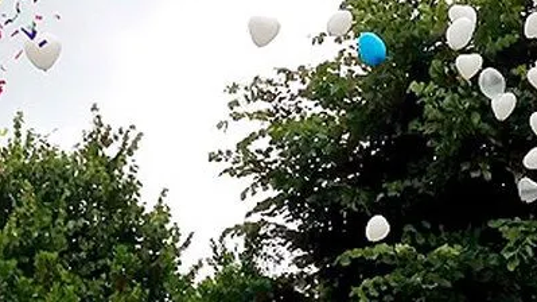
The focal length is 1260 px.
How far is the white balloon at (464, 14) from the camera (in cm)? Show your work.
Edge pixels: (447, 12), (477, 15)
Actual size ≈ 14.2 cm
Size in pixels = √((477 - 447)² + (15 - 12)²) = 30 px
Distance from the camera = focal length · actual size / size in pixels = 1260 · 14.2 / 30 = 596.4 cm
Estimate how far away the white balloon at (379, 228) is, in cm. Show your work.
Edge pixels: (377, 214), (377, 242)
Actual size ≈ 14.3 cm
Size in pixels = 242 - 214 = 28 px
Distance from the camera = focal length · actual size / size in pixels = 1260 · 14.3 / 28 = 643.5 cm
